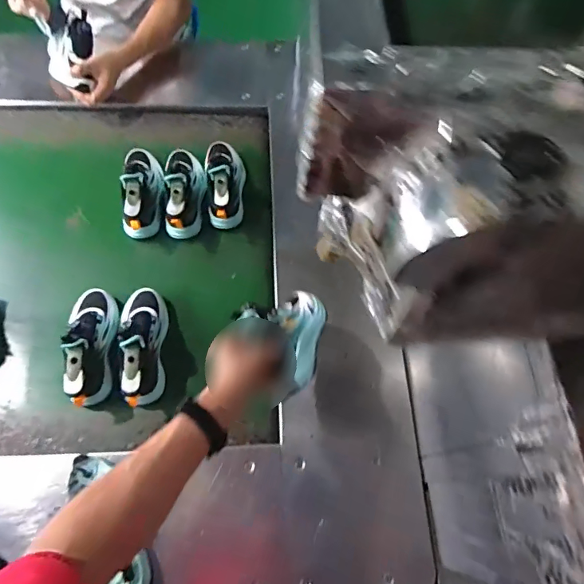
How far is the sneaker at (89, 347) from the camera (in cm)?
79.8
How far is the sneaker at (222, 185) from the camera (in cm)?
96.4
